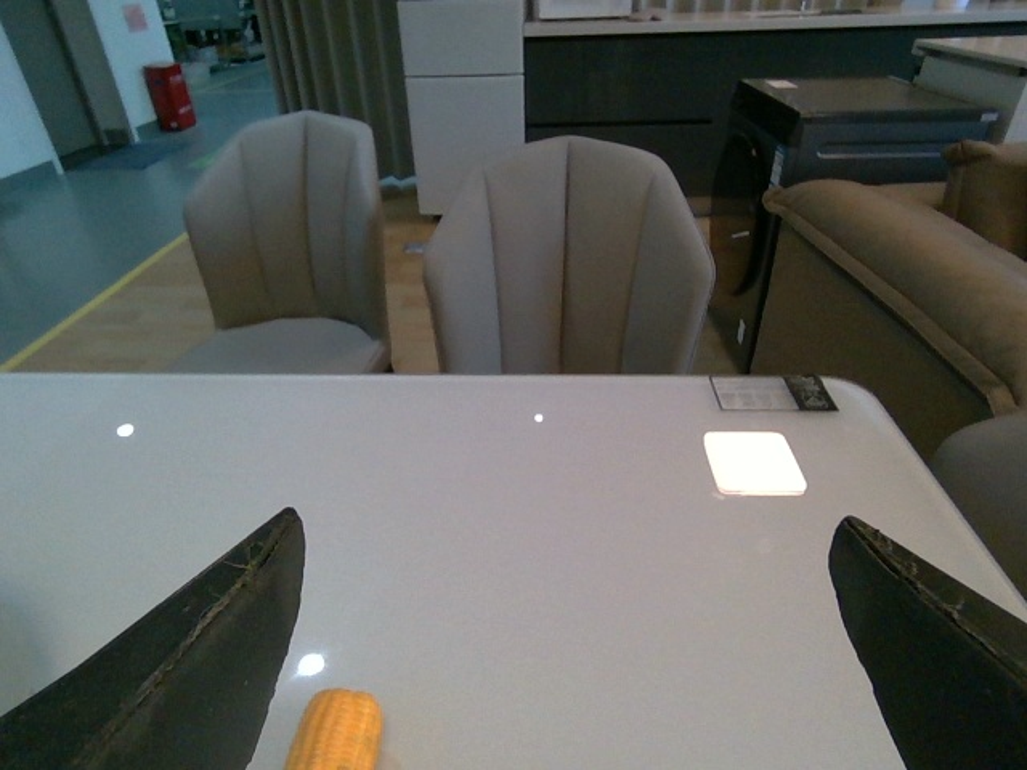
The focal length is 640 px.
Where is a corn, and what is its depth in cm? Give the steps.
Pixel: (332, 732)
Edge pixels: (297, 729), (382, 729)
Apparent size = 382 − 297 = 85 px
True size ≈ 5.0 cm
Depth = focal length × true size / apparent size = 640 × 5.0 / 85 = 37.6 cm
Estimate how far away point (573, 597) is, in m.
0.53
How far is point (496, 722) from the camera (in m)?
0.43
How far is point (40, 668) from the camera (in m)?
0.47
